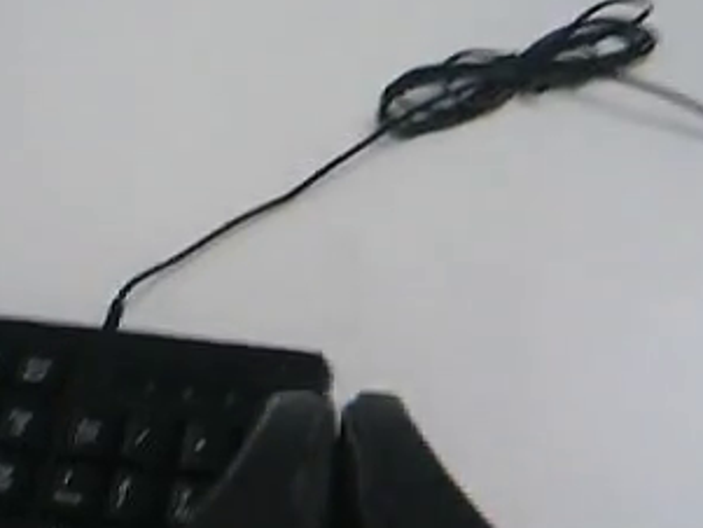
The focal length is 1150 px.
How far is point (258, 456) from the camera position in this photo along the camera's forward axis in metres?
0.100

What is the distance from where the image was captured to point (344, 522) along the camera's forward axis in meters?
0.100

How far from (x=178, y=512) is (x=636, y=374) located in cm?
15.8

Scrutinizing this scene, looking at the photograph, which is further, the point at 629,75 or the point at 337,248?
the point at 629,75

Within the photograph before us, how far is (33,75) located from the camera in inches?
19.25

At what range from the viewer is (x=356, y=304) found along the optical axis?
0.417 metres

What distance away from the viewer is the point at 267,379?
0.381 metres

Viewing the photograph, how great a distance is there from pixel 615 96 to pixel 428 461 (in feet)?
1.241

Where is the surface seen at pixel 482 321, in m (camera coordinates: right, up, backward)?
(0.046, -0.020, -0.409)

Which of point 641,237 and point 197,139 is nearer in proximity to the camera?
point 641,237

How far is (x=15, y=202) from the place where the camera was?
454mm

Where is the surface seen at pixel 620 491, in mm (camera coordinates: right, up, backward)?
(85, -72, -373)

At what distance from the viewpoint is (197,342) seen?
39.1 centimetres

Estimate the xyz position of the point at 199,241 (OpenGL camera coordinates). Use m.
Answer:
(-0.057, 0.008, -0.432)

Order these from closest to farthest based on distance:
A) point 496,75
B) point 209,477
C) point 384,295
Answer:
1. point 209,477
2. point 384,295
3. point 496,75

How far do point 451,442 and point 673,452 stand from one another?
0.071 meters

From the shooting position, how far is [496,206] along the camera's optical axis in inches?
17.08

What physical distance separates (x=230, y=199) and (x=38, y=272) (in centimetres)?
7.8

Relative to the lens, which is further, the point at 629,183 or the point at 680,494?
the point at 629,183

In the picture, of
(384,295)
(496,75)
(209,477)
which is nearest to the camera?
(209,477)

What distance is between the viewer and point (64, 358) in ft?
1.284

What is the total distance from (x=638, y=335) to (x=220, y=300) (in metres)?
0.149

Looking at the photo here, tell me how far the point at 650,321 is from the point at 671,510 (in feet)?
0.220
